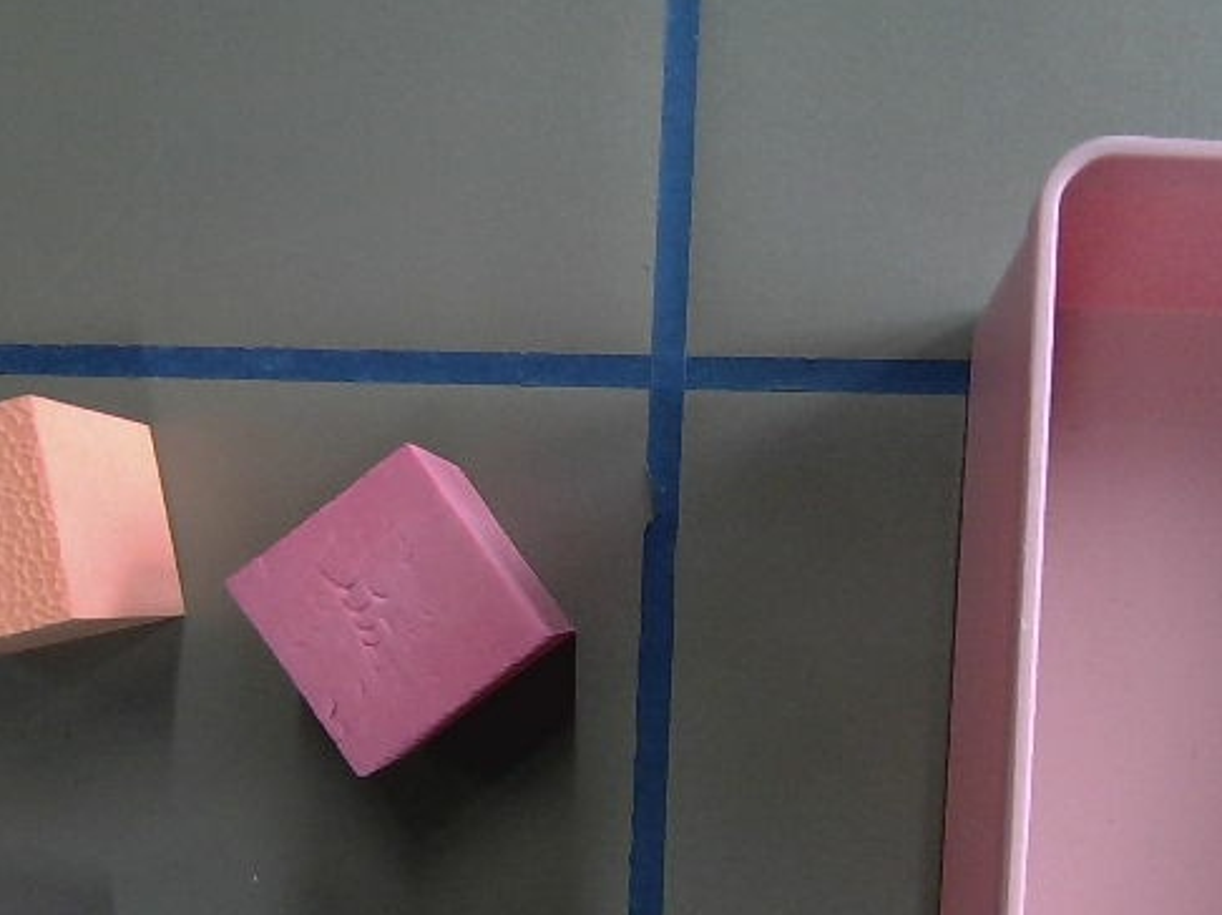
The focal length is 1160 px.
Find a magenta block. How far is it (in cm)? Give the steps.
Position in the image: (396, 607)
Edge pixels: (327, 506), (469, 707)
Apparent span = sqrt((469 - 327)**2 + (707 - 506)**2) = 246 px
Real span ~ 6.3 cm
Depth = focal length * real span / apparent span = 1160 * 6.3 / 246 = 29.7 cm
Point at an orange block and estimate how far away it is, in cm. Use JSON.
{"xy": [6, 526], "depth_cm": 30.1}
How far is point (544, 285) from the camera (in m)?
0.349
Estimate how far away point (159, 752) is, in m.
0.359
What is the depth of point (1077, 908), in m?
0.328
